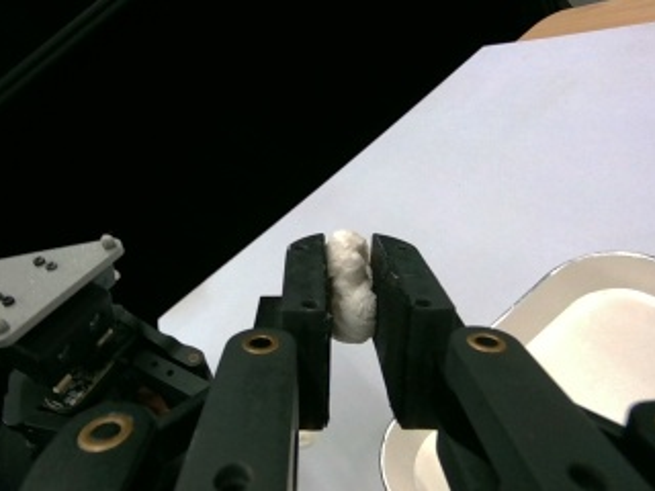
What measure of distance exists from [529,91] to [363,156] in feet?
0.60

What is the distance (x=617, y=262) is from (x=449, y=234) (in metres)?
0.12

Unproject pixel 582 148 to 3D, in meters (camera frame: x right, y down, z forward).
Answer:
(0.170, -0.065, 0.303)

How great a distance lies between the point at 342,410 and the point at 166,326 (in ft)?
0.95

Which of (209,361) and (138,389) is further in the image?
(209,361)

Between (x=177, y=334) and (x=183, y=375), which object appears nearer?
(x=183, y=375)

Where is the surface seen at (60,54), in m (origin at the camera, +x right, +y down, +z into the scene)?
(-0.546, -0.392, 0.882)

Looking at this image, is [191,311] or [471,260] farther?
[191,311]

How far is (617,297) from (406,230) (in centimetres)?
16.6

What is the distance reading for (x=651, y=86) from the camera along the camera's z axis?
307mm

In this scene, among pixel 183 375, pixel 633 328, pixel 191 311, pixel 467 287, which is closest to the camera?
pixel 633 328

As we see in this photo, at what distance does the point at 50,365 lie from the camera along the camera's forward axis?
0.20 meters

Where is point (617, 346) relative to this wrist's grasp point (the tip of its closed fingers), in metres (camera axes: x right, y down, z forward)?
(0.118, 0.036, 0.079)

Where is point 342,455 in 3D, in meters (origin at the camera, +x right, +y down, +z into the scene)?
(0.008, 0.109, 0.232)

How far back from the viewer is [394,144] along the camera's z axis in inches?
19.32

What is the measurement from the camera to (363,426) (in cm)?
23.7

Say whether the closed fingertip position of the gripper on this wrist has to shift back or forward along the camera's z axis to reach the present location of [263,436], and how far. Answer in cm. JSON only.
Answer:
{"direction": "back", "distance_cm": 6.0}

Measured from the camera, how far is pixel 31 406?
0.677ft

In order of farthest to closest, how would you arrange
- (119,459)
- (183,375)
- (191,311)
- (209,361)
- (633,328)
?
(191,311) → (209,361) → (183,375) → (633,328) → (119,459)

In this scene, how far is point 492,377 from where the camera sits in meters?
0.06

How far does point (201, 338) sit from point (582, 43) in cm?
44.1

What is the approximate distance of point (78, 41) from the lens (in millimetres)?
887

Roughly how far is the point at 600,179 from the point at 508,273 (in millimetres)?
83

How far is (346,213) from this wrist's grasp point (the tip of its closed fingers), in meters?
0.32

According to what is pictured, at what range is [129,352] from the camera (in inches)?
8.90

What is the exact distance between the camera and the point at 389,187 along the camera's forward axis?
42.1 centimetres

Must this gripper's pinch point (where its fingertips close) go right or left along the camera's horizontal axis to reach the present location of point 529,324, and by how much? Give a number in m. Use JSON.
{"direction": "right", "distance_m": 0.092}
